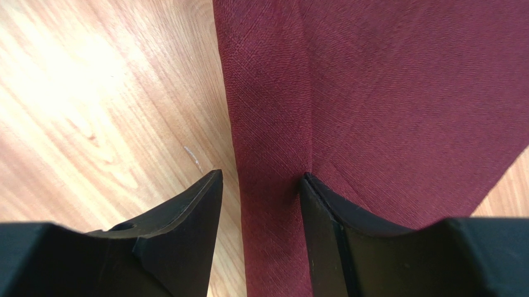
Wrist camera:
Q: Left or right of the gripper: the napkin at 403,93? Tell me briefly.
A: Should be right.
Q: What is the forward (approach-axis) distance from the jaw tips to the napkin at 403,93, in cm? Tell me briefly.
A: The napkin at 403,93 is 6.1 centimetres ahead.
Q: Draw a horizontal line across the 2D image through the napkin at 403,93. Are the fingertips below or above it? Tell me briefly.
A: In the 2D image, the fingertips are below the napkin at 403,93.
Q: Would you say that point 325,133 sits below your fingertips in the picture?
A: No.
